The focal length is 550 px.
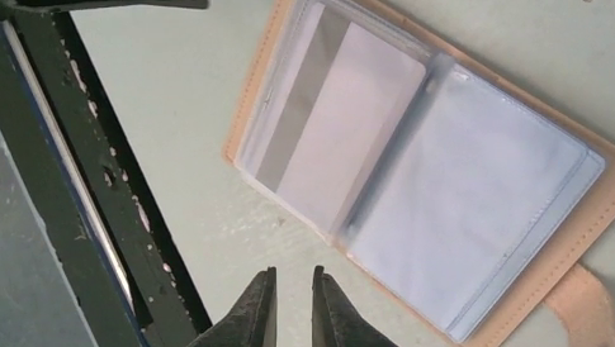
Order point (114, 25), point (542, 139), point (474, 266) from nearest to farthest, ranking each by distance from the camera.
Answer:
point (542, 139) → point (474, 266) → point (114, 25)

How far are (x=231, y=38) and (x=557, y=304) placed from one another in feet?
0.609

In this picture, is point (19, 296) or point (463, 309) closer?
point (463, 309)

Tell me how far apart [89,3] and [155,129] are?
0.318 ft

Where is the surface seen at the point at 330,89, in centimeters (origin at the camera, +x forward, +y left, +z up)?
(23.8, -1.0, 3.5)

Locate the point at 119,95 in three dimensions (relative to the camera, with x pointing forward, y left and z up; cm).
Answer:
(33.1, 11.3, 4.6)

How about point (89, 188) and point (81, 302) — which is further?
point (81, 302)

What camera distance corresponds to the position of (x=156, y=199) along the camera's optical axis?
331mm

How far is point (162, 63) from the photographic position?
30.2 cm

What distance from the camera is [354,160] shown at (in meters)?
0.232

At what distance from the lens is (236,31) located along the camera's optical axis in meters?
0.266

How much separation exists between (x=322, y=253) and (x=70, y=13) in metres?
0.220

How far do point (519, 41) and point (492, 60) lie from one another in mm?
11

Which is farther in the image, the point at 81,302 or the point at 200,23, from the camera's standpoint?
the point at 81,302

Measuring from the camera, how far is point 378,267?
23.4cm

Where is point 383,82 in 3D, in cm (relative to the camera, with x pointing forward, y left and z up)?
(22.1, -3.0, 3.5)

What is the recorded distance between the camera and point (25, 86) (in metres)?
0.386

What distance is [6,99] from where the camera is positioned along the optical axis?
401 mm

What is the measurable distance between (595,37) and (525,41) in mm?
22

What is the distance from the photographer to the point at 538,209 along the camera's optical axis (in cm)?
19.2

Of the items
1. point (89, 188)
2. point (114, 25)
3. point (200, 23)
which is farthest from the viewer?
point (89, 188)

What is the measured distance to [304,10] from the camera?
240mm

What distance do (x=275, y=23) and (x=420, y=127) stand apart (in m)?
0.085
